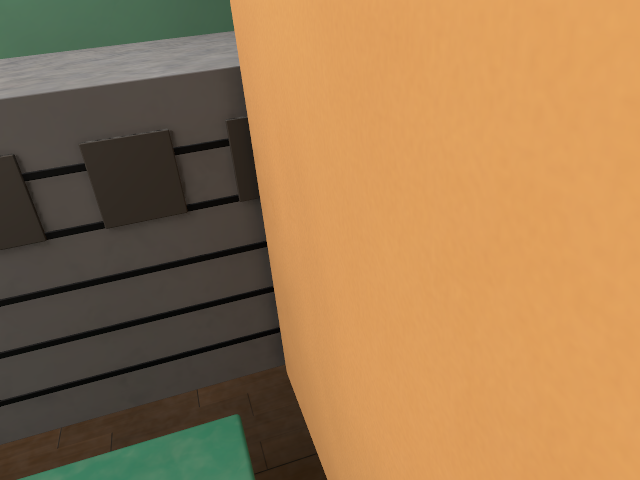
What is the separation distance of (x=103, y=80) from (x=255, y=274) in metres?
0.373

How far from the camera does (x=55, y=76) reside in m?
0.759

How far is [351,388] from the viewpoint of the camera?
1.512ft

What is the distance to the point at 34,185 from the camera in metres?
0.686

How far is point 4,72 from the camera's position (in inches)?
33.48

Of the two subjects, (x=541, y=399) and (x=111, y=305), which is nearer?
(x=541, y=399)

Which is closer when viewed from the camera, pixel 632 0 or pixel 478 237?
pixel 632 0

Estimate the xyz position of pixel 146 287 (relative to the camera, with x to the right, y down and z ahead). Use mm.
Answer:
(-277, 76, 803)

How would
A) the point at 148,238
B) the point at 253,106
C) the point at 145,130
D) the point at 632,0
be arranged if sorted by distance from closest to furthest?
the point at 632,0
the point at 253,106
the point at 145,130
the point at 148,238

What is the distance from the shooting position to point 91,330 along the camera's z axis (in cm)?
80.5

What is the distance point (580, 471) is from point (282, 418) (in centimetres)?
175.1

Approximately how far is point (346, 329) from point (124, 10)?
1.287 meters

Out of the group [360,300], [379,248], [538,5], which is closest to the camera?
[538,5]

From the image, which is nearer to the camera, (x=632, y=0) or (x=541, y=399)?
(x=632, y=0)

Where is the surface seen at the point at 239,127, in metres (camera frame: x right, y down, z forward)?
(-0.117, -0.164, 0.732)

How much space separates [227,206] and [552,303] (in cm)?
66.5

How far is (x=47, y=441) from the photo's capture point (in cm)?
180.7

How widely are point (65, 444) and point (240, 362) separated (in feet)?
4.116

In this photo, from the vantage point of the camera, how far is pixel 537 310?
0.559 feet

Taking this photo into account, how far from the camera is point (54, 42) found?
134.3cm

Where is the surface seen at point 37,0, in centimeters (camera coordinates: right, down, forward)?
(-72.7, -61.6, 129.2)

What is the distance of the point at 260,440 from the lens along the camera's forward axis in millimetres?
1732

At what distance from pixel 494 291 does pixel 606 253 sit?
6.1 cm
